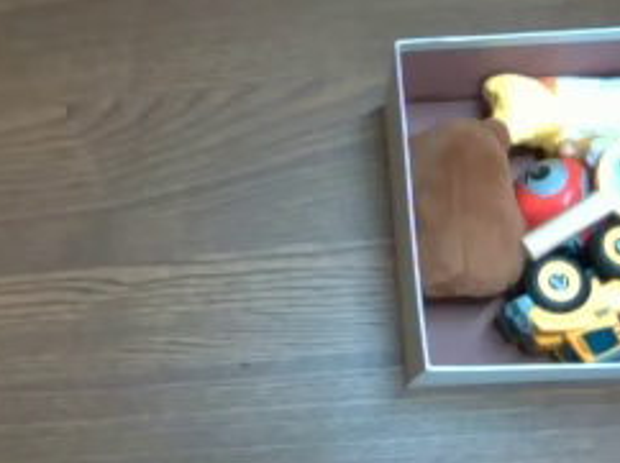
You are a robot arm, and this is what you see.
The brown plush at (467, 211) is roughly 5.7 cm across.
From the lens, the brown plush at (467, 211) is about 46.0 cm away.
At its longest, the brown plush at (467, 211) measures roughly 9.9 cm.
